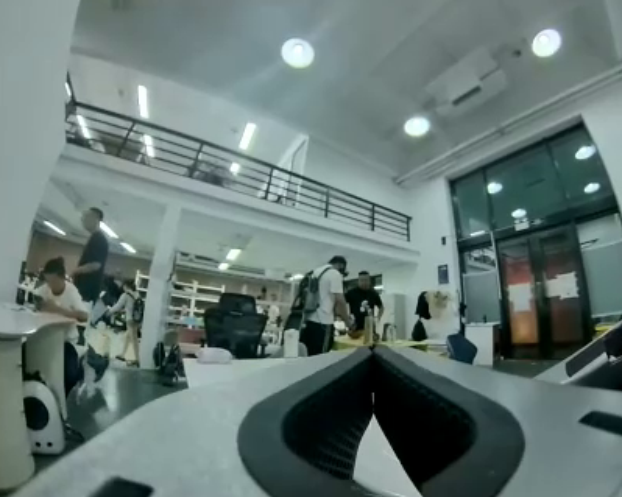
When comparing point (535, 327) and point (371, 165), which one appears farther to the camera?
point (371, 165)

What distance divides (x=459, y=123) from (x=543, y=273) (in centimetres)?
410.9

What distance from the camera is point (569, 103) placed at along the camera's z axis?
2.51 metres

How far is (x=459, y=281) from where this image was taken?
4.92 meters

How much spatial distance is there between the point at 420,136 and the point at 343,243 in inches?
147.22

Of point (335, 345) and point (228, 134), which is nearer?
point (335, 345)

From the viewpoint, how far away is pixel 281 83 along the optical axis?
4.45 m

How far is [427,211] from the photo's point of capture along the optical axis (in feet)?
19.27

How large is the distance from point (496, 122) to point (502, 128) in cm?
68.5

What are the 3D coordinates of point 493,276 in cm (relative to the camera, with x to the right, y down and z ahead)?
(399.3, 70.4, 424.9)

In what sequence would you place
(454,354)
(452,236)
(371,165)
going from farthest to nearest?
(371,165)
(452,236)
(454,354)

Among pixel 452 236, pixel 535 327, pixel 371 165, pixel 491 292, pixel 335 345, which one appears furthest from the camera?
pixel 371 165

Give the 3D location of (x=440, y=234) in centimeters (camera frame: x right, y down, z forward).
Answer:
(328.9, -33.4, 542.3)

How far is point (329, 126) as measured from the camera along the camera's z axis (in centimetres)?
549.3

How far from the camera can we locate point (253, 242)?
5.24 meters

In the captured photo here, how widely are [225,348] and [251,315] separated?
38.6cm

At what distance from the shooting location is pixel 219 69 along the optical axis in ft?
13.51

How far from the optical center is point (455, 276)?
4.92 meters

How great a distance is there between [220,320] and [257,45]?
475.5cm

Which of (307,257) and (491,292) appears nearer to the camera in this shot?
(491,292)

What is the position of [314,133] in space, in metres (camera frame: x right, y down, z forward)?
(-0.002, -2.797, 5.393)

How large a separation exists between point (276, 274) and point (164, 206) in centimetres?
217.4

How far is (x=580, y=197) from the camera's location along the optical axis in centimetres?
268.1
